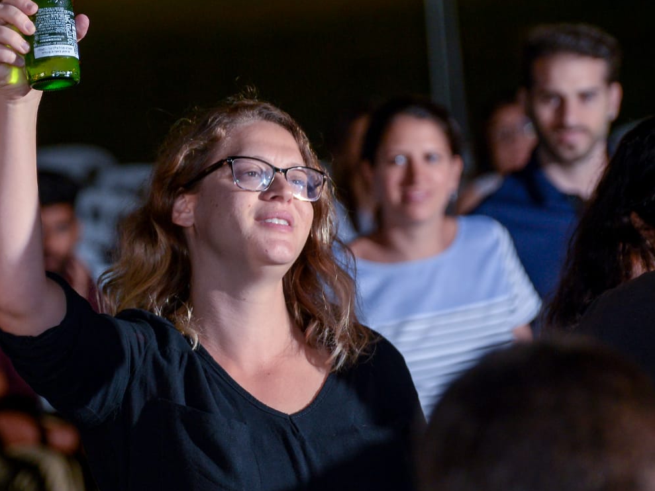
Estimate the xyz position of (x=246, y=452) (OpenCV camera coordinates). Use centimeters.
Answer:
(-12, 32, 331)

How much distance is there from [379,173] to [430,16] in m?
6.22

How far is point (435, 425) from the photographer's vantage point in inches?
71.9

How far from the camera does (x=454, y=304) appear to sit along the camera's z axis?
5.84 metres

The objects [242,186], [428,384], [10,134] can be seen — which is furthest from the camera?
[428,384]

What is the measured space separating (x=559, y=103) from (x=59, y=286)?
409 centimetres

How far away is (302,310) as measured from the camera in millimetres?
4003

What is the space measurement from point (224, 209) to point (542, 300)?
2.66 meters

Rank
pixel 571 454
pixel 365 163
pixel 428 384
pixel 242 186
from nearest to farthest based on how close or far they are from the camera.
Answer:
pixel 571 454, pixel 242 186, pixel 428 384, pixel 365 163

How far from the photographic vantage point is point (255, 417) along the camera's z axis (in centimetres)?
340

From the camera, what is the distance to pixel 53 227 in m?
7.71

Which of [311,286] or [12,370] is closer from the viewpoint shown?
[311,286]

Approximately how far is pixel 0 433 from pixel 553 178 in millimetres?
1993

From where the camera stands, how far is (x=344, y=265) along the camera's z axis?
4.75 meters

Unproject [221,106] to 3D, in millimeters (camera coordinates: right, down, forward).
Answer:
(-201, -264, 4083)

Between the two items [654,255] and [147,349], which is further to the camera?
[654,255]

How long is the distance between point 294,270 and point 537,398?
238cm

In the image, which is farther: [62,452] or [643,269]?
[62,452]

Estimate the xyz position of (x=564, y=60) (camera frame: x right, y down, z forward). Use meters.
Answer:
(0.77, -0.60, 7.02)

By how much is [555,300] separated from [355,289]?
472 millimetres

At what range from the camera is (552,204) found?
6808mm

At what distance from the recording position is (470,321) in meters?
5.77

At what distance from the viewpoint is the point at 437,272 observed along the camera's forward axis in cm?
600
